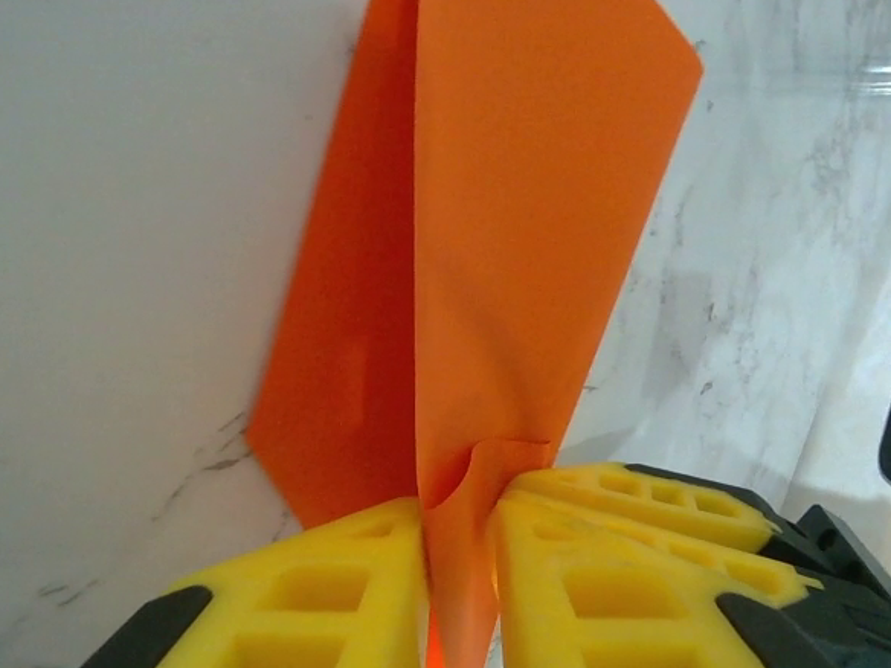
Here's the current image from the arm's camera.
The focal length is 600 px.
In the eye-in-hand camera, the up/down gap between the gripper's aim and the folded orange paper at [507, 240] is 3.1 cm up.
The folded orange paper at [507, 240] has a depth from the camera of 12.1 cm.
Centering the tool tip on the folded orange paper at [507, 240] calls for a sideways translation of 0.8 cm right.
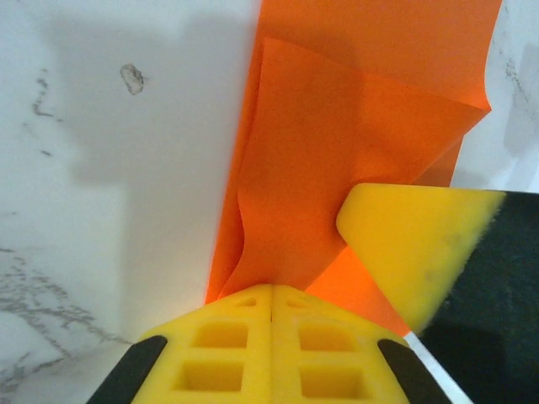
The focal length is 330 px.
In the eye-in-hand camera, the up/down gap between the gripper's aim and the sheet at [337, 151] is 4.0 cm up.
The sheet at [337, 151] has a depth from the camera of 9.0 cm.
Centering the tool tip on the sheet at [337, 151] calls for a sideways translation of 1.8 cm right.
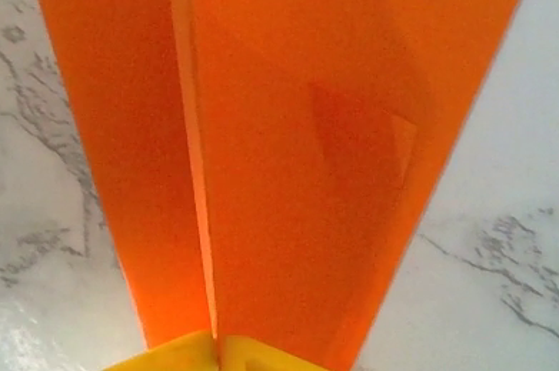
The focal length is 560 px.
In the eye-in-hand camera, the up/down gap between the gripper's aim and the paper at [289, 86] is 3.7 cm up.
The paper at [289, 86] has a depth from the camera of 10.9 cm.
Centering the tool tip on the paper at [289, 86] calls for a sideways translation of 1.3 cm right.
